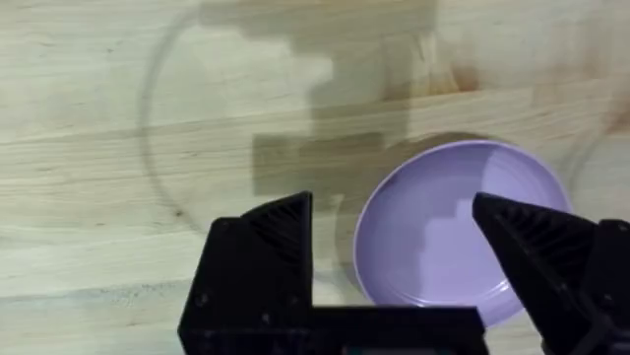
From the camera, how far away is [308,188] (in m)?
0.29

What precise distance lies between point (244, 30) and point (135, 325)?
279 millimetres

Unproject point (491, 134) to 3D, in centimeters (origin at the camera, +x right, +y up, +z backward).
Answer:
(14.0, 3.6, -28.0)

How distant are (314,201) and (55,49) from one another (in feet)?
0.73

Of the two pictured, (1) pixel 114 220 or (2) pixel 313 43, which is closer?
(2) pixel 313 43

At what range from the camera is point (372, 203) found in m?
0.28

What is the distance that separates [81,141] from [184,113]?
86mm

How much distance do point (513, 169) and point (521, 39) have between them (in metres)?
0.10

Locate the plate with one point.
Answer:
[448,232]

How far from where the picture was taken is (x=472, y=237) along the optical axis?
0.30 metres

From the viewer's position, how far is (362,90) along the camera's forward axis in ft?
0.88

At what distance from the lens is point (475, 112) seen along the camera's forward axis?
0.28m

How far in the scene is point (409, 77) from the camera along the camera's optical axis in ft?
0.88

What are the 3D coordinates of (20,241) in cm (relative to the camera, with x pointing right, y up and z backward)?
(-24.9, -5.1, -30.6)

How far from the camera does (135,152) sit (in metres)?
0.28

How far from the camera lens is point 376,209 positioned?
0.29m

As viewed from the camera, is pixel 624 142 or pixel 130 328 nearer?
pixel 624 142

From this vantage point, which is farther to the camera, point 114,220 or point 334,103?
point 114,220
